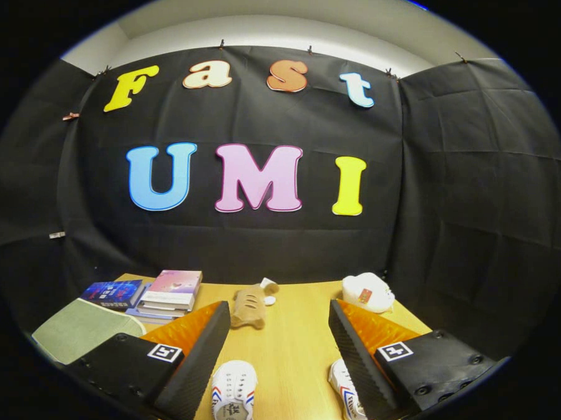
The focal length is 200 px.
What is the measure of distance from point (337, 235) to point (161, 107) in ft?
3.49

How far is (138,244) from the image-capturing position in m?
0.76

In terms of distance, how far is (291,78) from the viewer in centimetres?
80.3

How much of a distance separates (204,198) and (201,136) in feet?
0.99

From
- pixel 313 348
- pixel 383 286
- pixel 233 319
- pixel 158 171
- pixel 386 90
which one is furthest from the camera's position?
pixel 386 90

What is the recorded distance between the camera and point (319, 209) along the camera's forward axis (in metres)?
0.89

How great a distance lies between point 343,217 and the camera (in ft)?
3.01

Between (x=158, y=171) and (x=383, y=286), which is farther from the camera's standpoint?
(x=158, y=171)

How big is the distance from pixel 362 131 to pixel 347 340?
1050 mm

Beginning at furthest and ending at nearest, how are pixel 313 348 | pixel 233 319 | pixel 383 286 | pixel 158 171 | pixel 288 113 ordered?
pixel 288 113 → pixel 158 171 → pixel 383 286 → pixel 233 319 → pixel 313 348

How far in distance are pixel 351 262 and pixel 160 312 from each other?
0.86 m

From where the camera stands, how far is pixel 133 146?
692 mm

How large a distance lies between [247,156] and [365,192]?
1.922 ft

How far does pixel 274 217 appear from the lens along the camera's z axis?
2.776 ft

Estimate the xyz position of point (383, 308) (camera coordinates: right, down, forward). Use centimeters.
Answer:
(31.3, 33.8, 49.7)

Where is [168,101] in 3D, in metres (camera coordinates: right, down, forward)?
(-0.504, -0.570, 0.701)

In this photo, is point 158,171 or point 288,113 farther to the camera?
point 288,113

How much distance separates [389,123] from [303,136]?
553 mm

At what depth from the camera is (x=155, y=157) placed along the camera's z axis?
2.371 feet

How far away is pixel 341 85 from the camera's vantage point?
2.828 ft

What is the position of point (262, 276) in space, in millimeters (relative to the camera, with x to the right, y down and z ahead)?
(-81, 337, 853)

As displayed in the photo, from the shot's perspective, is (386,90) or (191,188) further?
(386,90)

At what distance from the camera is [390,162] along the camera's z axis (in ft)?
3.16
